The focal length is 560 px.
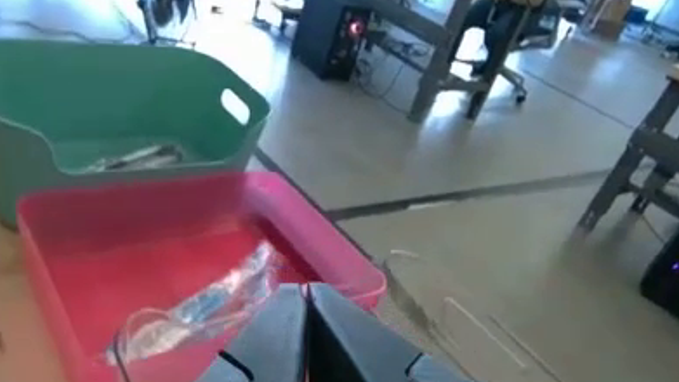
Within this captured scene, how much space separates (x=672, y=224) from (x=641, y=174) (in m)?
0.361

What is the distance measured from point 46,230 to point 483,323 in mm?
1805

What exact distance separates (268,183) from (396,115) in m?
3.002

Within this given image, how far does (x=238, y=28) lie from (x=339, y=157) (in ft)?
5.851

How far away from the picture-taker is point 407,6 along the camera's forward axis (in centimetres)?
351.8

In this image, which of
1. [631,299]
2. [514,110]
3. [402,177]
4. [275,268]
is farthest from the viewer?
[514,110]

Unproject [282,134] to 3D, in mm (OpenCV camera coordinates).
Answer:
(-295, -281, 2842)

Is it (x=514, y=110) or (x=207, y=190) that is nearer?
(x=207, y=190)

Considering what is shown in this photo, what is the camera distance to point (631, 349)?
2178 millimetres

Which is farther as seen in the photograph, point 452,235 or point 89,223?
point 452,235

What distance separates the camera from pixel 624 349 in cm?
216.3

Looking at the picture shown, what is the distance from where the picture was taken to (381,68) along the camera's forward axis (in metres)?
3.714

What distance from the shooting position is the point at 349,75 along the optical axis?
12.202ft

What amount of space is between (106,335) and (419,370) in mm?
392

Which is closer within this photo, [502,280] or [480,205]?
[502,280]

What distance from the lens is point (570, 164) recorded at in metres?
3.644

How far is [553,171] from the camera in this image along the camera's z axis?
11.413 feet

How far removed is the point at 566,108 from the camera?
4.671 m

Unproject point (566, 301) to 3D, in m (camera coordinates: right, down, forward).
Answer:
(0.875, 0.433, 2.322)

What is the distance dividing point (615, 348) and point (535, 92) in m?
3.037

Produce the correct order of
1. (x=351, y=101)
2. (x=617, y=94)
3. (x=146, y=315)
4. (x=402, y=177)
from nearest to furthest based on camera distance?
(x=146, y=315)
(x=402, y=177)
(x=351, y=101)
(x=617, y=94)

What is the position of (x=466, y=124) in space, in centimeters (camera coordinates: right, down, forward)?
(78.2, -41.8, 373.8)

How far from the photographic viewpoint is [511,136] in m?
3.783
